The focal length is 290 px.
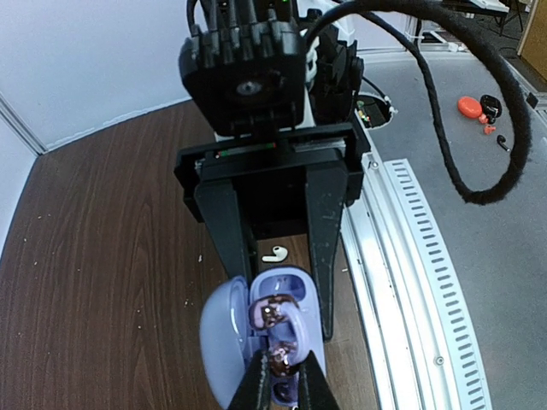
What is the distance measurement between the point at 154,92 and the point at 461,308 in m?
0.712

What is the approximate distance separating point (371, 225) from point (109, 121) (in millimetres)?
633

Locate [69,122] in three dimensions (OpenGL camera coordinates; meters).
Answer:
(-0.555, 0.239, -0.589)

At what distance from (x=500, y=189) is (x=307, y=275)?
0.292 feet

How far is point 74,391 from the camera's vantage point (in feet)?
0.918

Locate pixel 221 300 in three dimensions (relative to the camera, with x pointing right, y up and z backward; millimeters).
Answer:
(-21, -30, -96)

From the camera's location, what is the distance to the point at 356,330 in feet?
0.958

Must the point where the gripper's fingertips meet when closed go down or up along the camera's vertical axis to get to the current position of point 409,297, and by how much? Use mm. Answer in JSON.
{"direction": "down", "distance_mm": 44}

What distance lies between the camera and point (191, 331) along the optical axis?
0.315 meters

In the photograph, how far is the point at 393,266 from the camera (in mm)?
323

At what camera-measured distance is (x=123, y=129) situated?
54.9 cm

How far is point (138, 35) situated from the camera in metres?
0.462

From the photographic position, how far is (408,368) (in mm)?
260

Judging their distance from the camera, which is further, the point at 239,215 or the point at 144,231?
the point at 144,231

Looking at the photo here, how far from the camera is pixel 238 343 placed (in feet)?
0.299

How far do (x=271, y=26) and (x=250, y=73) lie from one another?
1.4 cm

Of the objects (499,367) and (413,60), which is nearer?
(499,367)

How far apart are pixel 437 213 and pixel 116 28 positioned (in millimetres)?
667

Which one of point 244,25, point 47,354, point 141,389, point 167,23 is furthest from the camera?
point 167,23

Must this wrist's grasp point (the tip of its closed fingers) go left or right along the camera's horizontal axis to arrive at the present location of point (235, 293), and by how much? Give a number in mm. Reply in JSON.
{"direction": "left", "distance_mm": 18}

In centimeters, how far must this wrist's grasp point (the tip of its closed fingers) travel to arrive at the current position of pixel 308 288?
3.0

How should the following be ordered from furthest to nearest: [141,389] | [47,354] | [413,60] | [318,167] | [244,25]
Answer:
[413,60] > [47,354] > [141,389] > [318,167] > [244,25]

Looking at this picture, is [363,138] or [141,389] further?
[363,138]

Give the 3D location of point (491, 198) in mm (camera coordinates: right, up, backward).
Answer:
(96, 7, -106)

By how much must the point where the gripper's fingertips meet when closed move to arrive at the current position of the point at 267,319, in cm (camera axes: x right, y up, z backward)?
(-0.6, 1.7, 0.0)

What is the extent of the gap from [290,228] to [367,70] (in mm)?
498

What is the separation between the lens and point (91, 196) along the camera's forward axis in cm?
45.9
